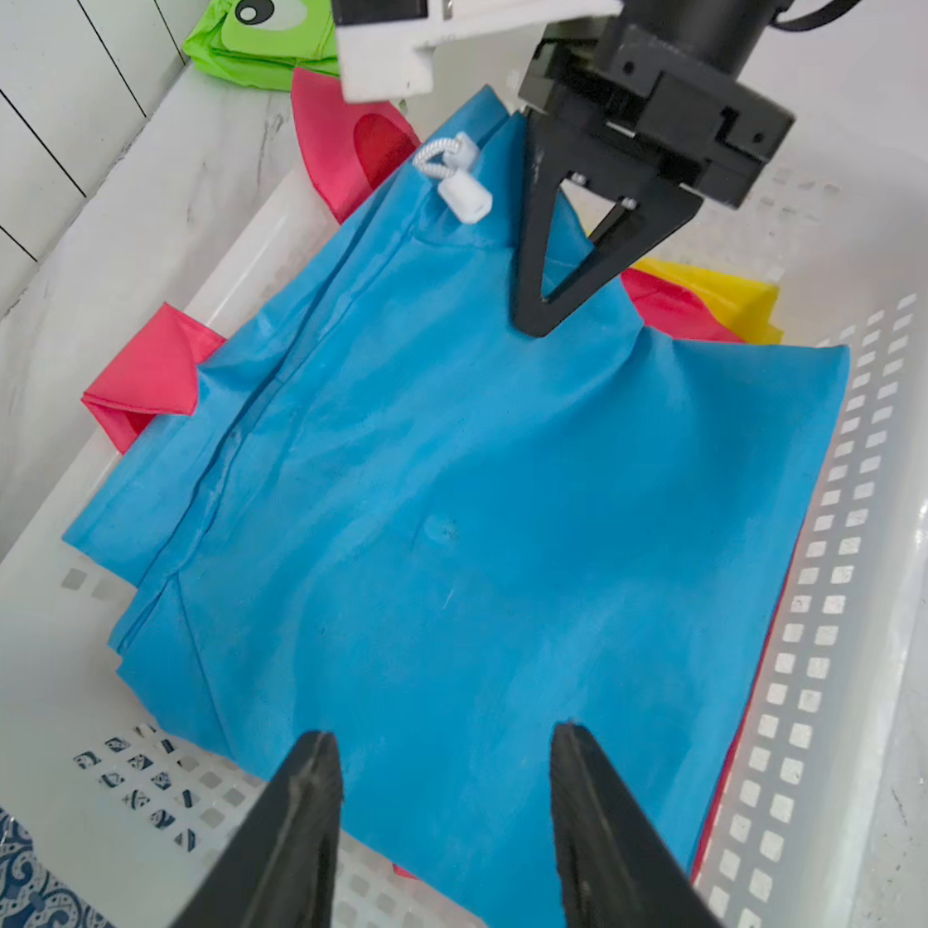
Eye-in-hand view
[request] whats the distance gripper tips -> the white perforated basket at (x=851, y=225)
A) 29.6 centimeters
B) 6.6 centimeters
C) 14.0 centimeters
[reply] A
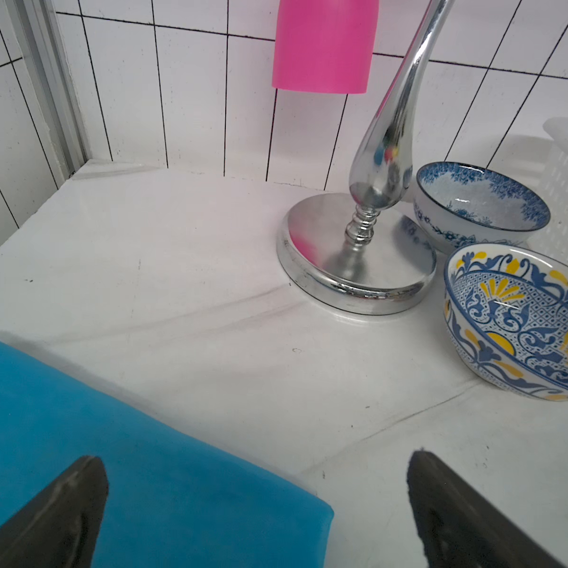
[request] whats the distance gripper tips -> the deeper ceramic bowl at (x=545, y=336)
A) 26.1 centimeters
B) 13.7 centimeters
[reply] A
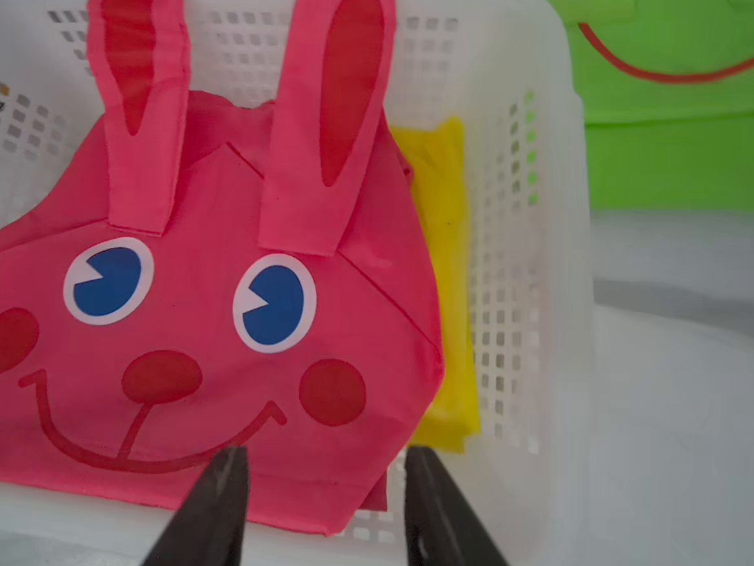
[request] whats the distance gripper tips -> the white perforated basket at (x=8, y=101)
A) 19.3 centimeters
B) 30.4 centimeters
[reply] B
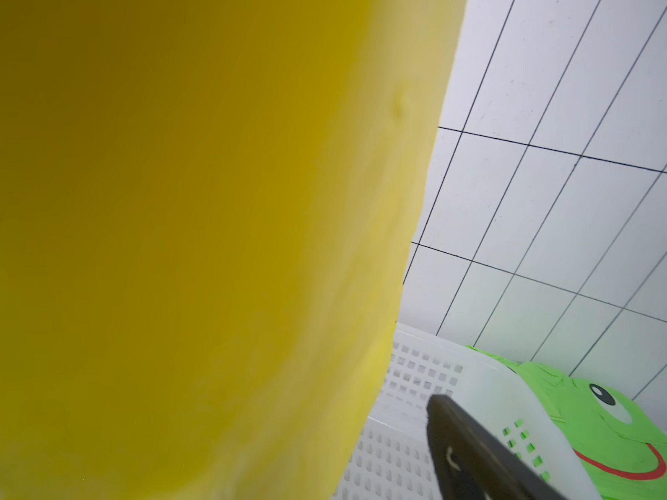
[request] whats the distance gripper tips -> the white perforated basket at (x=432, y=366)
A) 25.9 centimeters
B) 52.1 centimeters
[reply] A
